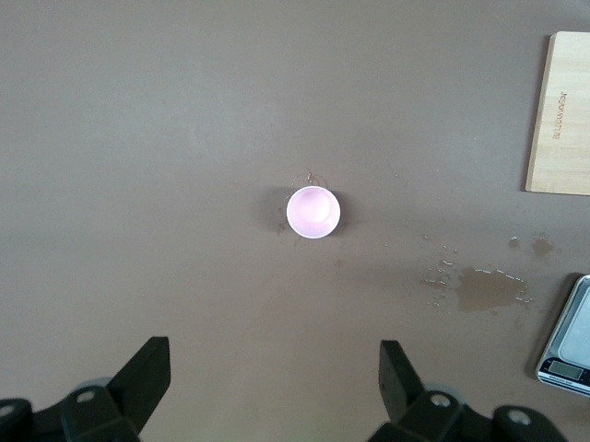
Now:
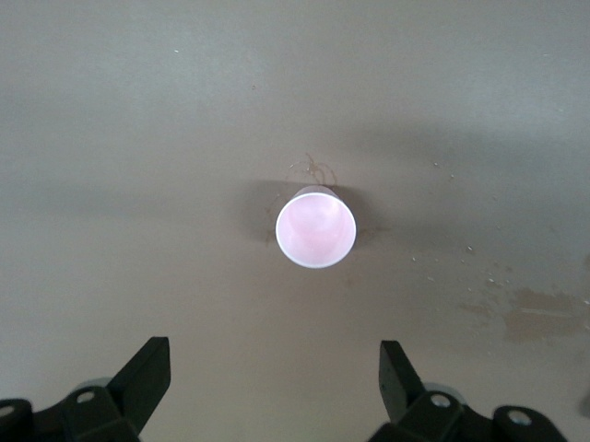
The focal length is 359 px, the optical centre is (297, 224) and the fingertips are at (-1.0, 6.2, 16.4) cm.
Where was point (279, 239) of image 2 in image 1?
[288, 227]
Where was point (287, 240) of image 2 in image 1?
[293, 222]
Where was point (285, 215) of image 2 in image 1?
[290, 204]
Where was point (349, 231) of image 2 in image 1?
[337, 214]
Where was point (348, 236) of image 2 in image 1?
[337, 217]
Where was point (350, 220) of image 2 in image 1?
[338, 207]
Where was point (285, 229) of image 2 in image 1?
[292, 215]
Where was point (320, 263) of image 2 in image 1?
[316, 235]
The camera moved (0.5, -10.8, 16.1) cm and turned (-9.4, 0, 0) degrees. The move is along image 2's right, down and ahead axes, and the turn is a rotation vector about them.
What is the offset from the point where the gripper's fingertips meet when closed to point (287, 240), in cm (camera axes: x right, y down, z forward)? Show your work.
In image 1: (293, 222)
Lens distortion: small
Without the rotation = (293, 222) rotated by (9.4, 0, 0) degrees = (293, 163)
Disparity in y = 163 - 240 = -77 px
Pixels from centre = 163 - 224 = -61 px
Depth = (focal length * move down - pixels from centre * move ahead) / disparity = (359 * (-10.8) - (-61) * 16.1) / (-77) = (-3877.2 - (-982.1)) / (-77) = -2895.1 / (-77) = 37.6 cm
Right of the camera = (x - centre x) * depth / focal length = (287 - 297) * 37.6 / 359 = -1.0 cm
Down from the camera = (y - centre y) * depth / focal length = (240 - 224) * 37.6 / 359 = 1.7 cm
From the fingertips = (right, down, depth) - fingertips = (-1.0, 1.7, 37.6) - (-1.0, 6.2, 16.4) = (0.0, -4.5, 21.2) cm
Is that point where the fingertips would close? no
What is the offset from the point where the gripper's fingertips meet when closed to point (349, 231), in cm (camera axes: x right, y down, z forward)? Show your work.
In image 1: (337, 214)
Lens distortion: small
Without the rotation = (337, 214) rotated by (9.4, 0, 0) degrees = (338, 154)
Disparity in y = 154 - 231 = -77 px
Pixels from centre = 154 - 224 = -70 px
Depth = (focal length * move down - pixels from centre * move ahead) / disparity = (359 * (-10.8) - (-70) * 16.1) / (-77) = (-3877.2 - (-1127)) / (-77) = -2750.2 / (-77) = 35.7 cm
Right of the camera = (x - centre x) * depth / focal length = (349 - 297) * 35.7 / 359 = 5.2 cm
Down from the camera = (y - centre y) * depth / focal length = (231 - 224) * 35.7 / 359 = 0.7 cm
From the fingertips = (right, down, depth) - fingertips = (5.2, 0.7, 35.7) - (-1.0, 6.2, 16.4) = (6.2, -5.5, 19.3) cm
Is that point where the fingertips would close? no
